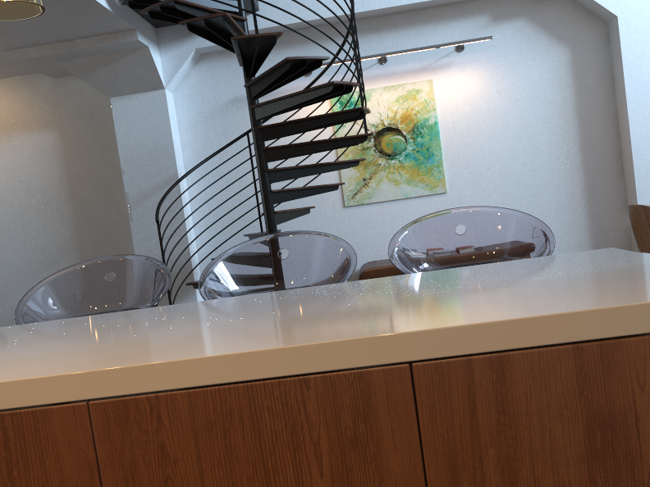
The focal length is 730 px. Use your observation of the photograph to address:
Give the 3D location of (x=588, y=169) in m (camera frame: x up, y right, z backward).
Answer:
(0.77, 2.75, -7.68)

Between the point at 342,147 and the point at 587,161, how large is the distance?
2815 millimetres

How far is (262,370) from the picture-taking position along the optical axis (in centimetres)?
122

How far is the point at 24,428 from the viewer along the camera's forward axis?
1.26 metres

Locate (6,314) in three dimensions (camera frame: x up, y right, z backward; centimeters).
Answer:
(-81, -363, -819)

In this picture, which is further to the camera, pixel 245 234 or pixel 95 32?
pixel 245 234

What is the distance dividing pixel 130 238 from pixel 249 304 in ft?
21.2

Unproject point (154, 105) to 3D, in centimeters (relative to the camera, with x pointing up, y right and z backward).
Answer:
(145, -179, -763)

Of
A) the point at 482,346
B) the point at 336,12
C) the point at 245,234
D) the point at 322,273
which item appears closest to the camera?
the point at 482,346

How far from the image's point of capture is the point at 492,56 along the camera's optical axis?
7677 mm

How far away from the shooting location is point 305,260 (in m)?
2.57

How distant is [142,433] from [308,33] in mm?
7027

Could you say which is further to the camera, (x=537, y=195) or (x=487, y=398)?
(x=537, y=195)

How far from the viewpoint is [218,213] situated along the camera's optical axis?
7.96 meters

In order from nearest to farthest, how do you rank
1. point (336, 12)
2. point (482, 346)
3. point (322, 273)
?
point (482, 346), point (322, 273), point (336, 12)

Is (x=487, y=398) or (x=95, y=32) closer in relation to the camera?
(x=487, y=398)

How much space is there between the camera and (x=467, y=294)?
5.01 ft

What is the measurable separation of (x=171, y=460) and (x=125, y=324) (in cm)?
66

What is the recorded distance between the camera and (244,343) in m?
1.30

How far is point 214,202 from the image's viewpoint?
7.96 metres

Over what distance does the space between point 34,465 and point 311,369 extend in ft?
1.71

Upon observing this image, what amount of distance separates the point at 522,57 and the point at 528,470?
7.06m

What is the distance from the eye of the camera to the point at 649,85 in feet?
24.0
